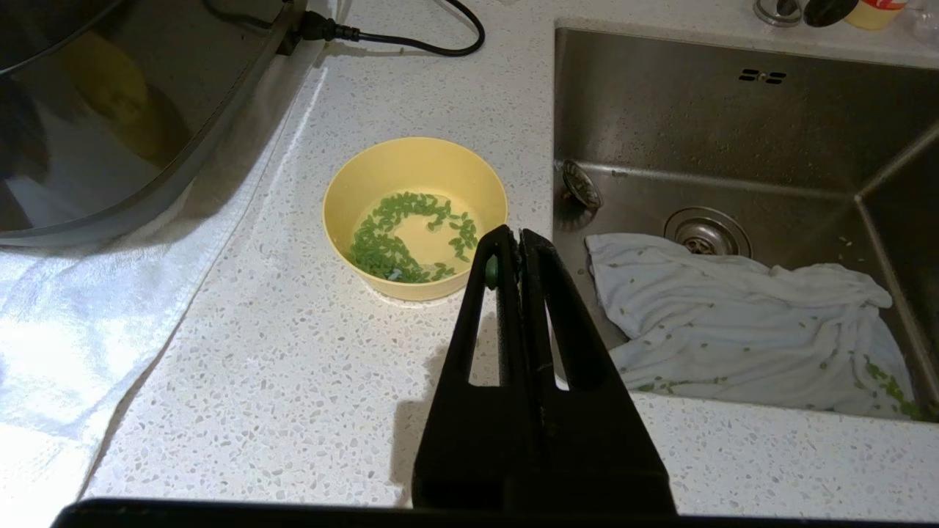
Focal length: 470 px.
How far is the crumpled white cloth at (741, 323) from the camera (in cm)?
52.4
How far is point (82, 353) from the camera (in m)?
0.278
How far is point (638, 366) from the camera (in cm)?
47.3
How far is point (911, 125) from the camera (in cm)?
52.9
